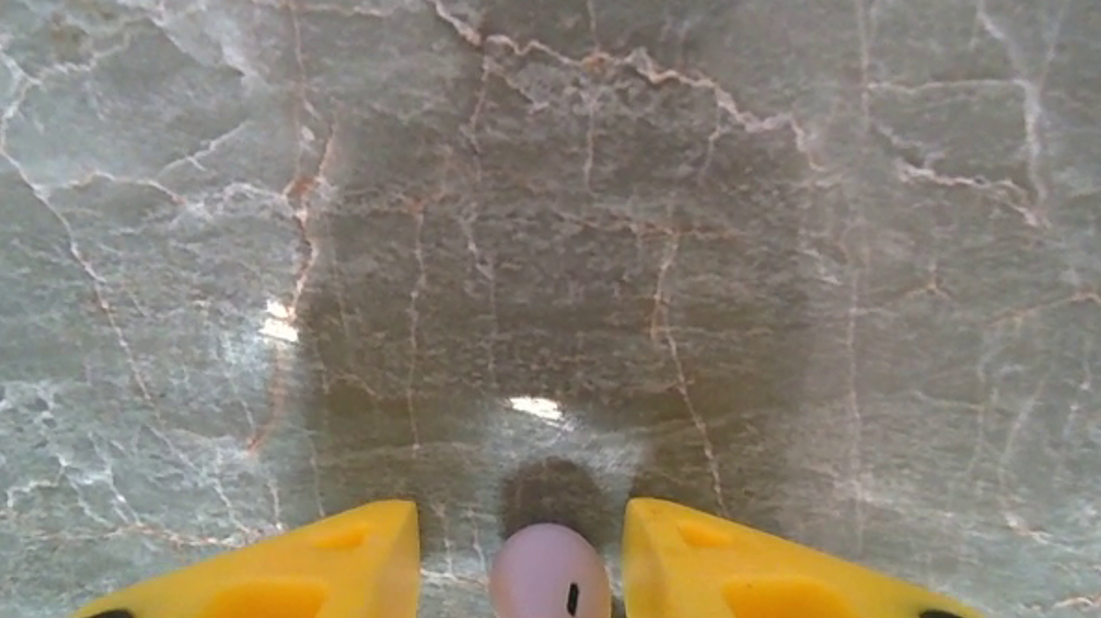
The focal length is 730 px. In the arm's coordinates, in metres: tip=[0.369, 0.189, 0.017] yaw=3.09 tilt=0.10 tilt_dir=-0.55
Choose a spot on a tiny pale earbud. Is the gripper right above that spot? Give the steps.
Tiny pale earbud: at (546, 596)
Spot straight below the gripper: (522, 532)
Error right in the image ≈ 0.004 m
Error up in the image ≈ -0.001 m
Image right, in the arm's axes = (cos(yaw), sin(yaw)) = (cos(3.09), sin(3.09)) = (-0.999, 0.052)
Image up, in the arm's axes = (-sin(yaw), cos(yaw)) = (-0.052, -0.999)
Move = error right × image right + error up × image up = 0.004 × (-0.999, 0.052) + (-0.001) × (-0.052, -0.999) = (-0.004, 0.001) m
Goal = tip + move = (0.369, 0.189) + (-0.004, 0.001) = (0.365, 0.190) m
Length of the move = √((-0.004)² + 0.001²) = 0.004 m
Lined up (within 0.02 m)? 0.004 < 0.02, so yes
